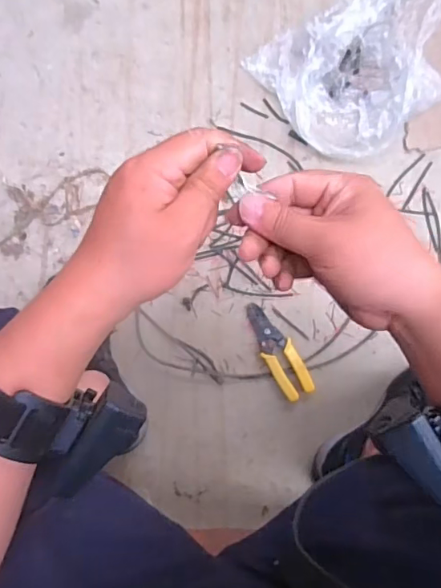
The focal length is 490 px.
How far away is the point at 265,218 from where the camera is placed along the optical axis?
0.29m

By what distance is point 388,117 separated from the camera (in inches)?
29.57

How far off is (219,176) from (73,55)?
677 mm

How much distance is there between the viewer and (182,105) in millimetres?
818

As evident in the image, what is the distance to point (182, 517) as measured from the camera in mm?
769

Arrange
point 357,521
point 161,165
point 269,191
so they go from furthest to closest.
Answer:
1. point 357,521
2. point 269,191
3. point 161,165

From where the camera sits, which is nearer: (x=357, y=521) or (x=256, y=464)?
(x=357, y=521)

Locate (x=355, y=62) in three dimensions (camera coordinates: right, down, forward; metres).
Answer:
(0.227, -0.389, 0.822)

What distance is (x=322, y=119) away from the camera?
2.670ft

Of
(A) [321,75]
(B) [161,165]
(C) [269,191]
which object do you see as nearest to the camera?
(B) [161,165]

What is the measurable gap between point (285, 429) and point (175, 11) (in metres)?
0.72

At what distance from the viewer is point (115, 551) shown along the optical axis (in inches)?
14.54

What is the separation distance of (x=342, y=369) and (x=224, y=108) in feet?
1.55

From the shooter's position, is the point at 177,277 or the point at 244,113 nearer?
the point at 177,277

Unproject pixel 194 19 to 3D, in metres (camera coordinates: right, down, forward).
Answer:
(-0.045, -0.468, 0.831)

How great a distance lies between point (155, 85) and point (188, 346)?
0.44 m

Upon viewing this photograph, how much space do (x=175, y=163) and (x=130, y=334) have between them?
0.55m

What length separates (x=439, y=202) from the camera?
82.6cm

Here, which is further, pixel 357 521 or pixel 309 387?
pixel 309 387

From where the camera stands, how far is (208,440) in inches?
30.63

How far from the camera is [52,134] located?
81.3 centimetres

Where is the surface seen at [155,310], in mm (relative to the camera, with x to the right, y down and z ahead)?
(-103, 25, 788)

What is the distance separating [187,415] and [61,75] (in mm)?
600
